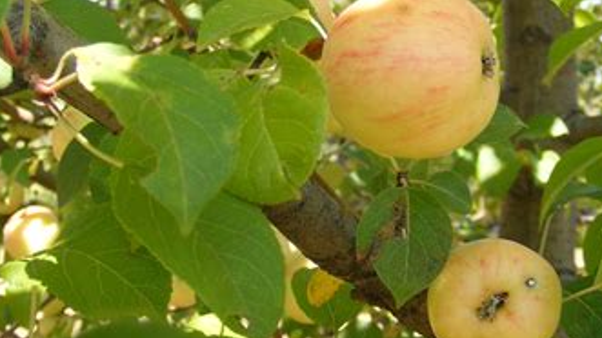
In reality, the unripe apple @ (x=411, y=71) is 62 mm wide.
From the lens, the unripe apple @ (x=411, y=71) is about 448 mm away.
